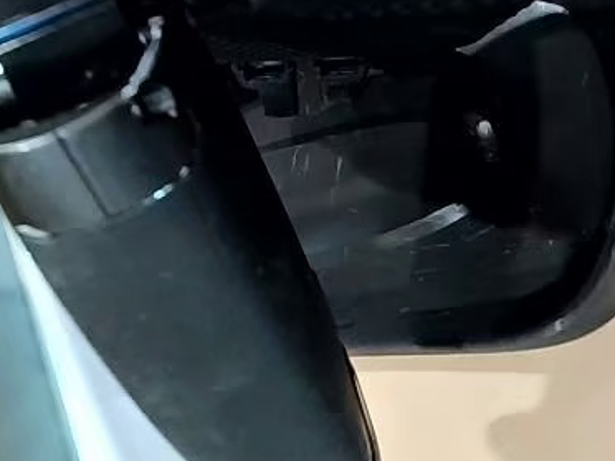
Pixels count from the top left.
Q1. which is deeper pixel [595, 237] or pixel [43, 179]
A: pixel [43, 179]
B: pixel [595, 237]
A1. B: pixel [595, 237]

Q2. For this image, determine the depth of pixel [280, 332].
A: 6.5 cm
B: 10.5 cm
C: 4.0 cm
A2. A: 6.5 cm

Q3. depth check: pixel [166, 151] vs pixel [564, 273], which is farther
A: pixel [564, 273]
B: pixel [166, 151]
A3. A: pixel [564, 273]

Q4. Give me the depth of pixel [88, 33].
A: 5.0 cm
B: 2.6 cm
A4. A: 5.0 cm

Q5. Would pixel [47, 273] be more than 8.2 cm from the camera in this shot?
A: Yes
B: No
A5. B: No

